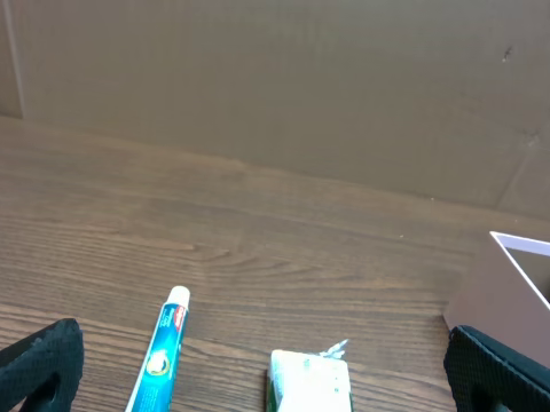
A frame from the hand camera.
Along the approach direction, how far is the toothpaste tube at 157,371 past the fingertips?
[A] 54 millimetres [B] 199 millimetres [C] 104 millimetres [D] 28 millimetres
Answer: [C]
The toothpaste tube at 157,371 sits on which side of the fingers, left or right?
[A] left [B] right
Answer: [A]
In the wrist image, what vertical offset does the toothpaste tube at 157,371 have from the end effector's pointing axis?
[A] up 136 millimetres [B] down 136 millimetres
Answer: [B]
